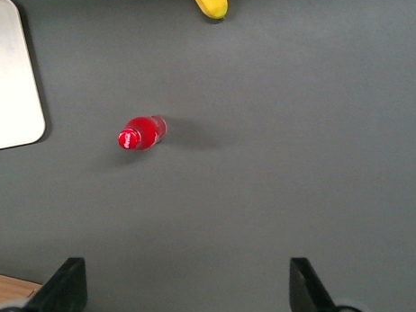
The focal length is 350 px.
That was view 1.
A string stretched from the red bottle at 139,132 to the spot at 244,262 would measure 355 mm.
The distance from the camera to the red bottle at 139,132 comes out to 493 mm.
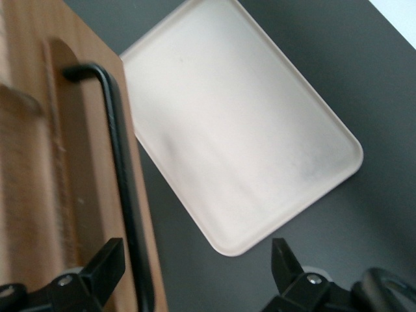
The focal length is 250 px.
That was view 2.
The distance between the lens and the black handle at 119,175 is 175 mm.
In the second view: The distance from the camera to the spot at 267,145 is 395 mm.
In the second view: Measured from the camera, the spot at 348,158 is 377 mm away.
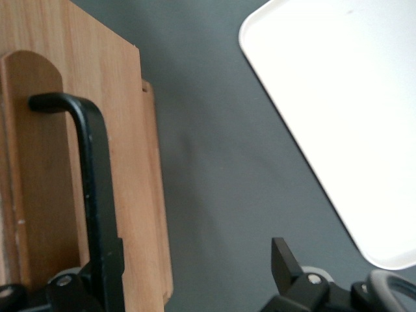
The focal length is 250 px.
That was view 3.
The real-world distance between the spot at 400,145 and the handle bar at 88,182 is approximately 356 mm.
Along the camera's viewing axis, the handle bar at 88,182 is 105 mm out.
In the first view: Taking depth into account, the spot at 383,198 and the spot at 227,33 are 434 mm apart.
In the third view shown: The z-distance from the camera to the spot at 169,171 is 394 mm.
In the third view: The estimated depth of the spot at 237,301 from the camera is 378 mm.
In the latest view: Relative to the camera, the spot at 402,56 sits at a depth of 304 mm.
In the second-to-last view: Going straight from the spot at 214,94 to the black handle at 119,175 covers 274 mm.
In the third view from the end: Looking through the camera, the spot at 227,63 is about 634 mm away.
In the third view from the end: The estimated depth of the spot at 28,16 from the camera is 615 mm.
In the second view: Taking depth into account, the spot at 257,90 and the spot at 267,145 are 92 mm apart.
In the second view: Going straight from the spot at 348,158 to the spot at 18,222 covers 396 mm.
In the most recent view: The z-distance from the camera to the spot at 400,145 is 311 mm.
